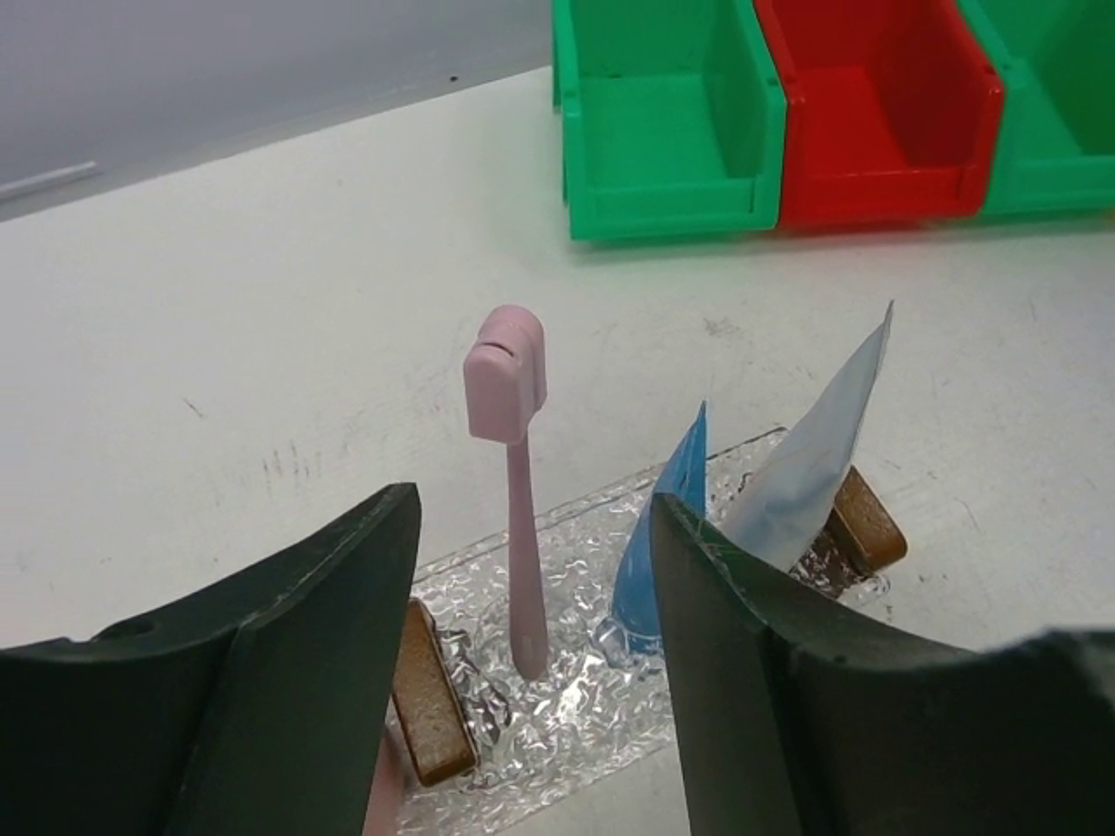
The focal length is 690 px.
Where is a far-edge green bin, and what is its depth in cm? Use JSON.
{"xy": [668, 87], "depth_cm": 48.4}
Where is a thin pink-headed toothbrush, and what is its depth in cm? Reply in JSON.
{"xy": [506, 364], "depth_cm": 15.9}
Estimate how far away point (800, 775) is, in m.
0.060
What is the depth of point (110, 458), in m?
0.358
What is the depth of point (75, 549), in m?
0.336
